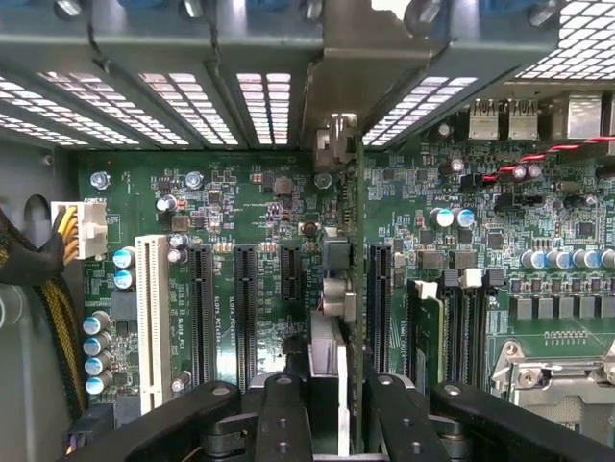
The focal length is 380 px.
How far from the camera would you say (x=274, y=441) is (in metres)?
0.075

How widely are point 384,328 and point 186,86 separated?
133 millimetres

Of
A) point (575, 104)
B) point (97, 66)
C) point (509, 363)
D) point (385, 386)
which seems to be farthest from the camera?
point (509, 363)

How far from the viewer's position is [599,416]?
187mm

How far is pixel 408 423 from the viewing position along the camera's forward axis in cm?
8.4

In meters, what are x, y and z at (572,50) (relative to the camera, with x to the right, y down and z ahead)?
(0.083, -0.057, 0.116)

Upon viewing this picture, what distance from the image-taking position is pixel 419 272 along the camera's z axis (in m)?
0.180

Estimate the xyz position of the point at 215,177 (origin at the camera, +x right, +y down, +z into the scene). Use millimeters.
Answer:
(-41, -27, 173)

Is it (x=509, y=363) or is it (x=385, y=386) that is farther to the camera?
(x=509, y=363)

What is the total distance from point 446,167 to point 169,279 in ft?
0.445

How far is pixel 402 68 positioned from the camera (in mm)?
76

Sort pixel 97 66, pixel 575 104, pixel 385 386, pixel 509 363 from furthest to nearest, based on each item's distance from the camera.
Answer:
pixel 509 363 → pixel 575 104 → pixel 385 386 → pixel 97 66

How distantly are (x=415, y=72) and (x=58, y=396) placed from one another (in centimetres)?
18.8

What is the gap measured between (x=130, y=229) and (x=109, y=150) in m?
0.036

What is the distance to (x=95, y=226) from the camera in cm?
15.7

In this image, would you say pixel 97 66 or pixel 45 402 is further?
pixel 45 402

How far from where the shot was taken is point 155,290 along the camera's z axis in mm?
162

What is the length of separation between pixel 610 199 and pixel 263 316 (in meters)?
0.178

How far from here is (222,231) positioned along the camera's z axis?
174mm

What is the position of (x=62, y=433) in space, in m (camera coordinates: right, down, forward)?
(-0.108, 0.088, 0.166)

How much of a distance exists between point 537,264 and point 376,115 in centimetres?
11.7

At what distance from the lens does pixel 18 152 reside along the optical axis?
0.463 ft

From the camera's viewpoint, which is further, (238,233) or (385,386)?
(238,233)
